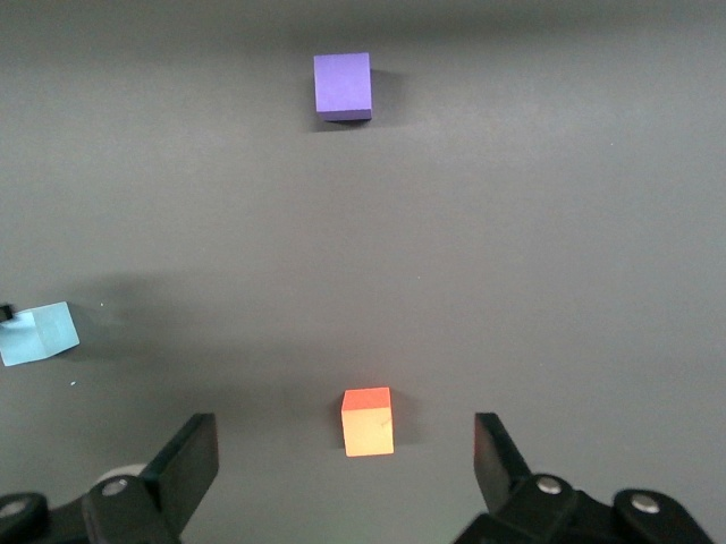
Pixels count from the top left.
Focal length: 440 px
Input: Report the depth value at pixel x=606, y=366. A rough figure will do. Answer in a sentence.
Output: Along the camera's viewing axis, pixel x=606, y=366 is 23 inches out.
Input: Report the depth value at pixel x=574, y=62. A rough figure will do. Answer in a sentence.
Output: Along the camera's viewing axis, pixel x=574, y=62 is 20 inches out.
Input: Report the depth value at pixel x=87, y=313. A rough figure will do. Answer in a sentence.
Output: Along the camera's viewing axis, pixel x=87, y=313 is 23 inches out.
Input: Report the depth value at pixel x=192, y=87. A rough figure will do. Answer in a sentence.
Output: Along the camera's viewing axis, pixel x=192, y=87 is 21 inches out.
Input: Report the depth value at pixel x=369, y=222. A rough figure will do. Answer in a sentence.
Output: Along the camera's viewing axis, pixel x=369, y=222 is 22 inches out.
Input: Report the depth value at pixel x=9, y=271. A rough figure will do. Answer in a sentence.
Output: Along the camera's viewing axis, pixel x=9, y=271 is 23 inches out.
